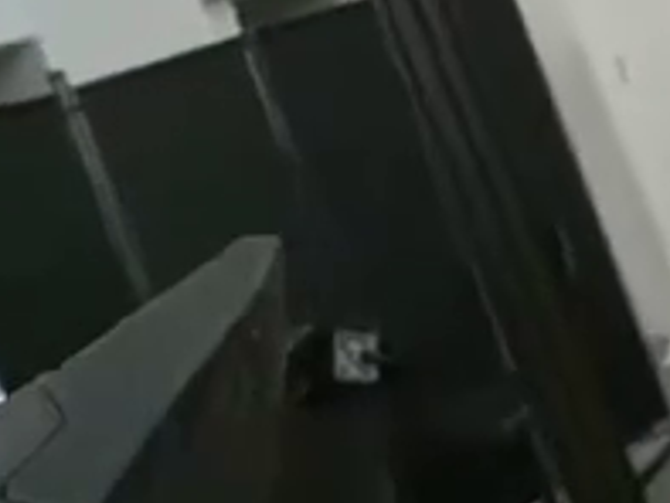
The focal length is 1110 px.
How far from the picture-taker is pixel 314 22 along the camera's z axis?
10.752 feet

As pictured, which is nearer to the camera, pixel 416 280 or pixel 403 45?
pixel 403 45

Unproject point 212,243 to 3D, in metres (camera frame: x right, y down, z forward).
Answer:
(-0.311, -0.031, 2.939)

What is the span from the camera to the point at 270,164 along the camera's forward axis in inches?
121.03

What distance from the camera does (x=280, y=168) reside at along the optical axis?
309.5 cm

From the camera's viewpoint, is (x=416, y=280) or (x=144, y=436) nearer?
(x=144, y=436)

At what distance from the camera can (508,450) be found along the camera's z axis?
10.594 feet

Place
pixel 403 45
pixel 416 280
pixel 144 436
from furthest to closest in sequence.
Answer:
pixel 416 280, pixel 403 45, pixel 144 436

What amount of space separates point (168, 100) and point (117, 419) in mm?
2955

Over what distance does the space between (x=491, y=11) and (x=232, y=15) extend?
134.0cm

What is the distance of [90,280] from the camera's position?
8.999 feet

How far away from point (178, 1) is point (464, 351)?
203.0 centimetres

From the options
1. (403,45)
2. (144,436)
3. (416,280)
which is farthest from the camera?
(416,280)

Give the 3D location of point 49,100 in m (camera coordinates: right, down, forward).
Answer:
(-0.700, -0.382, 2.775)

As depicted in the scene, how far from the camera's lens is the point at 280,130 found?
10.240 ft

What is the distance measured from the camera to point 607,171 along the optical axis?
4.565 metres

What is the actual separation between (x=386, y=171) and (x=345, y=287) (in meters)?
0.387

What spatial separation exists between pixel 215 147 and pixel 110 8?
1527 millimetres

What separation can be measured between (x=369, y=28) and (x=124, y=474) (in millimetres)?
3388

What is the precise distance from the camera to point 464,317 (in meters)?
3.297

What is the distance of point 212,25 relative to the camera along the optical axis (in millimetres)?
4510

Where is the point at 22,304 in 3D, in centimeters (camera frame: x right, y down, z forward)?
(-70.4, 11.0, 261.9)
